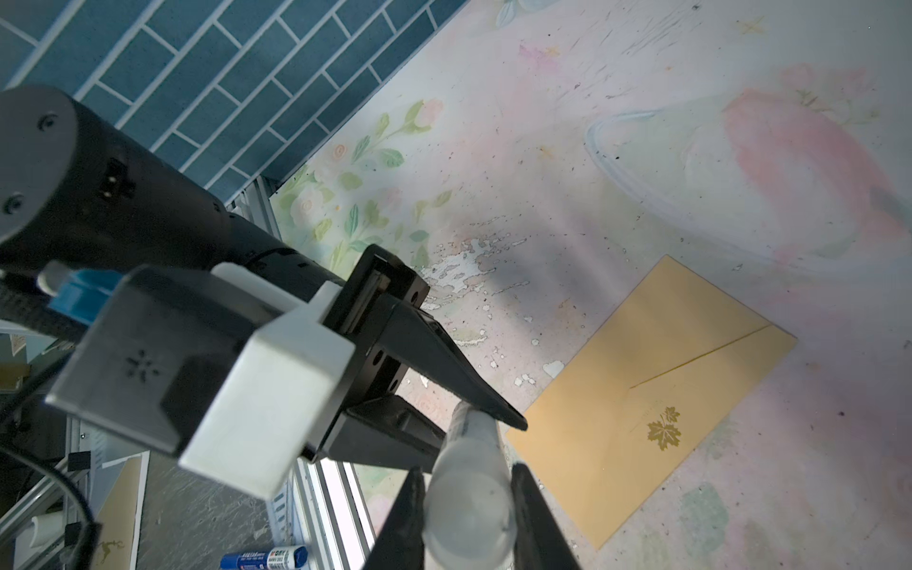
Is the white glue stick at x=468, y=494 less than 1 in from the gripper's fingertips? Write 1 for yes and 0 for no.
1
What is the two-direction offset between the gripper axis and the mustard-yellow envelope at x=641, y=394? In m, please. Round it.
Go 0.16 m to the right and 0.11 m down.
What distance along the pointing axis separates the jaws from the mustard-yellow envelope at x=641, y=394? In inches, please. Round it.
That'd be 6 in.
